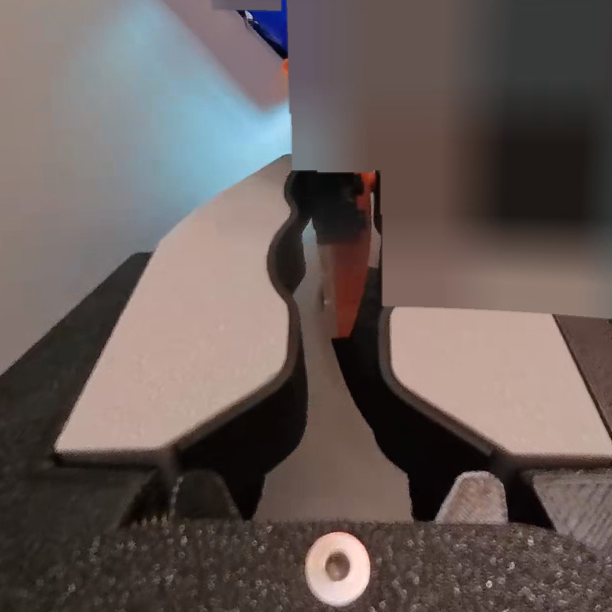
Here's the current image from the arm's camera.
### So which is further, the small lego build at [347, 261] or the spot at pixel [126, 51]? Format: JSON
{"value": "spot at pixel [126, 51]"}

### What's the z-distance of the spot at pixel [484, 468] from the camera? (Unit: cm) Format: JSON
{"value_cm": 6.7}

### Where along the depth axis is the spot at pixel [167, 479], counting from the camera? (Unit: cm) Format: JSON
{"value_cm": 6.8}

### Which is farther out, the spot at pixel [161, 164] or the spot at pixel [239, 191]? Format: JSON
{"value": "spot at pixel [161, 164]"}

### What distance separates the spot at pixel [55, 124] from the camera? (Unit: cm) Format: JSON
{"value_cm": 23.5}

